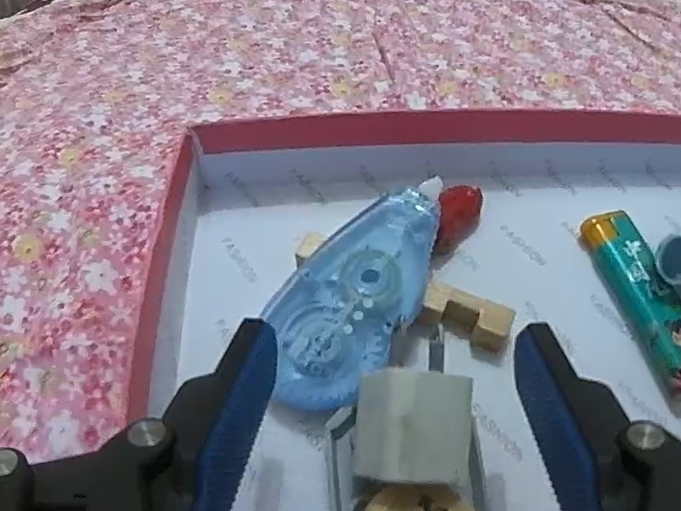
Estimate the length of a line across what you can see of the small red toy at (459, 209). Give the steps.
Physical size ≈ 2.3 cm
Endpoints: (455, 246), (462, 185)
Size in pixels = sqrt((462 - 455)^2 + (246 - 185)^2) = 61 px
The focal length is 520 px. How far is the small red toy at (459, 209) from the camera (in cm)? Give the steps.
Distance from the camera = focal length * physical size / size in pixels = 520 * 2.3 / 61 = 19.6 cm
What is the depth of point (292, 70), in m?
0.298
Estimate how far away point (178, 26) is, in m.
0.361
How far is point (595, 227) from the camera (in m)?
0.194
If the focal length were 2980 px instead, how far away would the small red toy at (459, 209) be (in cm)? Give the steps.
Distance from the camera = focal length * physical size / size in pixels = 2980 * 2.3 / 61 = 112.4 cm
